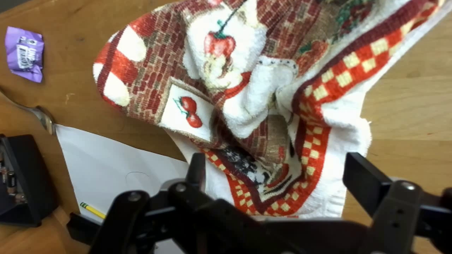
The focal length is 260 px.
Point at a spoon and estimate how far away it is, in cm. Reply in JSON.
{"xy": [38, 110], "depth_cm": 41.4}
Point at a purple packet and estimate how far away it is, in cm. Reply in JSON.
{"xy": [24, 43], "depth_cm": 35.3}
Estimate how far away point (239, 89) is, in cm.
20.6
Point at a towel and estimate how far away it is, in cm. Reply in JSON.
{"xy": [248, 74], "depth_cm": 20.2}
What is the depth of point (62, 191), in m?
0.505
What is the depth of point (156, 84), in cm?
23.0
